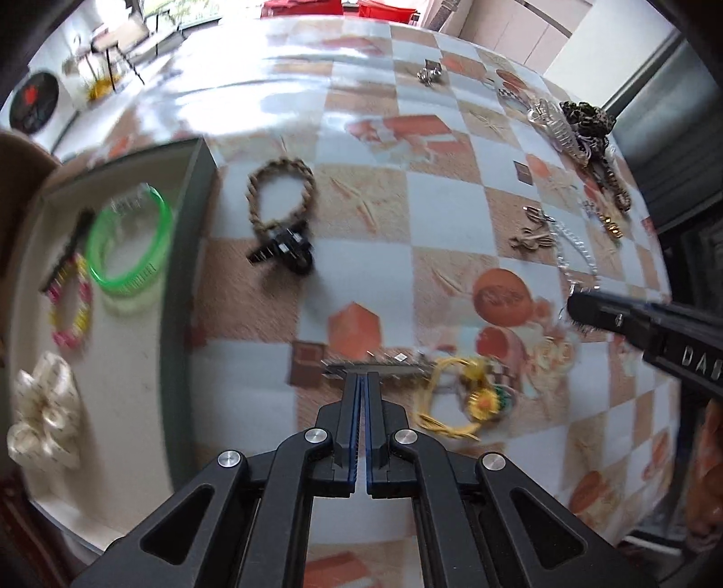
Distance of pixel [523, 204] from the lens in inches?
7.9 inches

distance from camera to pixel [288, 115] in inches?
7.4 inches

How far back from the lens is pixel [330, 194] in inches?
6.9 inches

Check if pixel [349, 415] is closer to camera than pixel [561, 117].
yes

